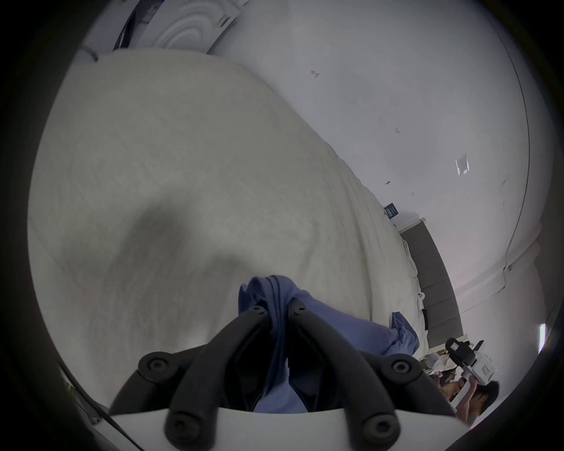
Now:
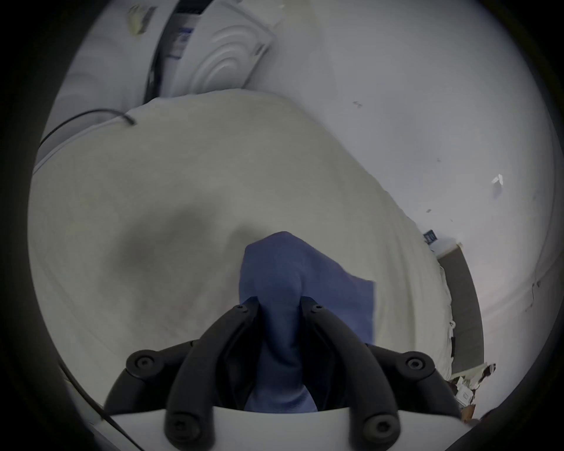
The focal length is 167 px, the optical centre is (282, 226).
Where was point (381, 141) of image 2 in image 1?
[334, 109]
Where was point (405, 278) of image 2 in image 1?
[354, 222]
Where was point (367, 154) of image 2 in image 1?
[319, 122]
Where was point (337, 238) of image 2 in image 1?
[246, 144]
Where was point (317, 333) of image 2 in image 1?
on the gripper
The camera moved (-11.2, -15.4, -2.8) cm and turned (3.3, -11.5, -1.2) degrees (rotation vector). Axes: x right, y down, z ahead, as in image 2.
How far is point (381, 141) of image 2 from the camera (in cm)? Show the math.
Match in image 1: (334, 109)
Lens distortion: too large to triangulate
Depth by eye ≈ 84.4 cm
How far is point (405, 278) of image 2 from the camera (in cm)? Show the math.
Match in image 1: (354, 222)
Lens distortion: too large to triangulate
Depth by eye ≈ 44.4 cm
